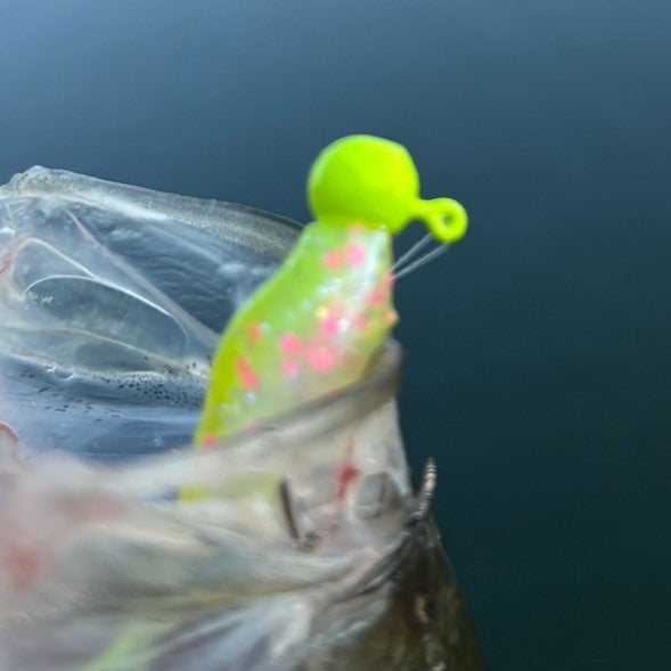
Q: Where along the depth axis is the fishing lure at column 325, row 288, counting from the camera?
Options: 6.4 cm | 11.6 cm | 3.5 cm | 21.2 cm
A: 11.6 cm
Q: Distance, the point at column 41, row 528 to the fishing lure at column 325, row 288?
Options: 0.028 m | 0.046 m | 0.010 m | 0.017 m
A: 0.028 m
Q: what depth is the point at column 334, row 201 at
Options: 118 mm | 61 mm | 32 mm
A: 118 mm
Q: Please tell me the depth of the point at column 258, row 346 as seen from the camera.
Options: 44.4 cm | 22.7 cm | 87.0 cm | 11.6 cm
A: 11.6 cm
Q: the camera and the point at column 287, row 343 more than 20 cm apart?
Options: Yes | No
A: No
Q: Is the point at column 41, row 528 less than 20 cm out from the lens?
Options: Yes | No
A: Yes
